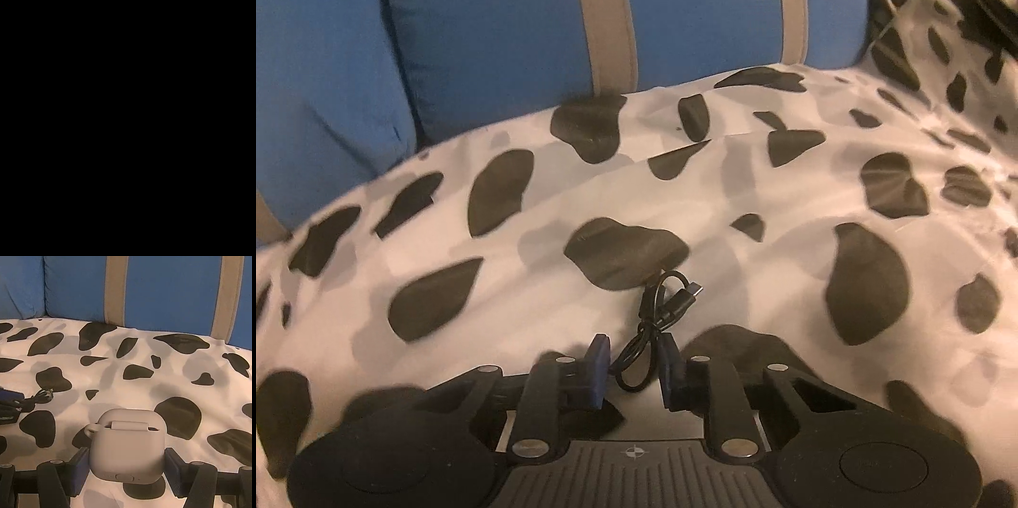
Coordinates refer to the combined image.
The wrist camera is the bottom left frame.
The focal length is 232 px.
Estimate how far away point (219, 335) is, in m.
0.427
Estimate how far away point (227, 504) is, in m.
0.218
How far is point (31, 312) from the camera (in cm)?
50.3
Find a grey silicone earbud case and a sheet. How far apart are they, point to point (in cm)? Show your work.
Grey silicone earbud case: pixel (127, 446), depth ≈ 13.2 cm
Sheet: pixel (238, 399), depth ≈ 31.7 cm
Offset in the image plane ≈ 16.7 cm
Depth offset = 31.7 - 13.2 = 18.5 cm
Total distance = √(offset in the image plane² + depth offset²) = √(16.7² + 18.5²) = 24.9 cm
